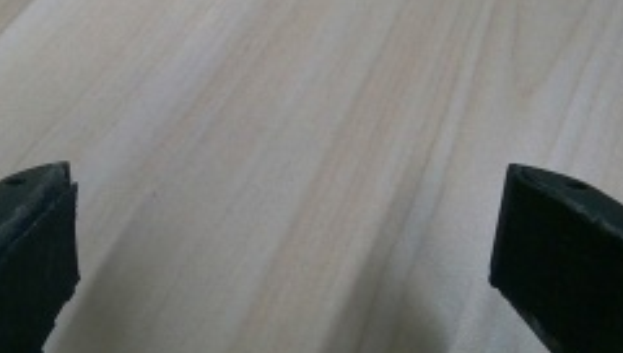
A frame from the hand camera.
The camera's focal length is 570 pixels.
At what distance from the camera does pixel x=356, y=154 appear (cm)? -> Roughly 13.5 centimeters from the viewpoint.
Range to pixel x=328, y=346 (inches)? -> Pixel x=328, y=346 sits about 4.6 inches away.
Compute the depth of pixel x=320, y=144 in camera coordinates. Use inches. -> Roughly 5.3 inches from the viewpoint.
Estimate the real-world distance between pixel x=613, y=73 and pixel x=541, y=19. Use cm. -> roughly 2.4 centimeters
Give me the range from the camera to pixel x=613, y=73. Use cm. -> Close to 16.1 centimeters.
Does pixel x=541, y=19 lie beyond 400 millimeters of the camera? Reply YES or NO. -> NO.
